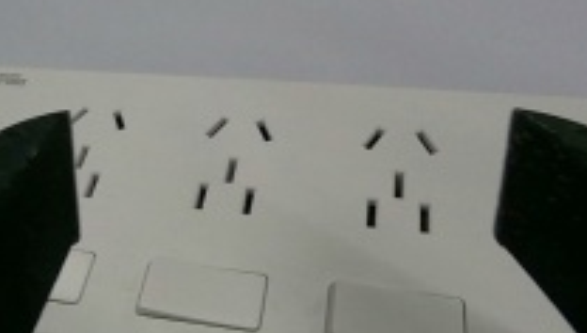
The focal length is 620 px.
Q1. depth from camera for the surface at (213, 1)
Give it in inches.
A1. The depth is 9.7in.

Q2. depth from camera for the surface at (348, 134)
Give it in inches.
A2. The depth is 6.8in.

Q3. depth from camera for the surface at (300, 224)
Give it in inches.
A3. The depth is 6.1in.

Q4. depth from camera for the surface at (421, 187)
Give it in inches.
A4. The depth is 6.3in.

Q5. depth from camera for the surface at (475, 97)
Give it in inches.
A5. The depth is 6.9in.

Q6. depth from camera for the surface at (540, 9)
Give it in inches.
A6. The depth is 9.1in.

